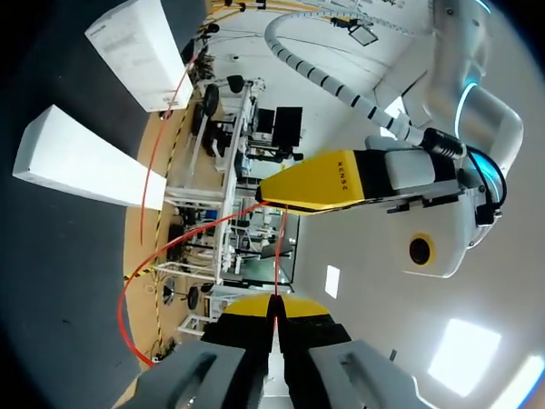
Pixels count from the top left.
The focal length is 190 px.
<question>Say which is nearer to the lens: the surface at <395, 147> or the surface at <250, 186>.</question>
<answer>The surface at <395, 147>.</answer>
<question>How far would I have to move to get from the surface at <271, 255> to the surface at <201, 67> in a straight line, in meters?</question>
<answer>2.51 m.</answer>
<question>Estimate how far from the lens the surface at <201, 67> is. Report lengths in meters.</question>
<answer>1.90 m.</answer>
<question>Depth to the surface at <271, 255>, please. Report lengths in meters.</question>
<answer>2.01 m.</answer>
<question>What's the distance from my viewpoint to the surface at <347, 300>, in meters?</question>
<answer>2.70 m.</answer>
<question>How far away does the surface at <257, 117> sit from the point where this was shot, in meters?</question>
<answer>2.40 m.</answer>
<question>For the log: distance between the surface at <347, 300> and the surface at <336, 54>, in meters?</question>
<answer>3.74 m.</answer>
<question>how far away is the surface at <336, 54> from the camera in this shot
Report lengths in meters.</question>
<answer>1.94 m.</answer>
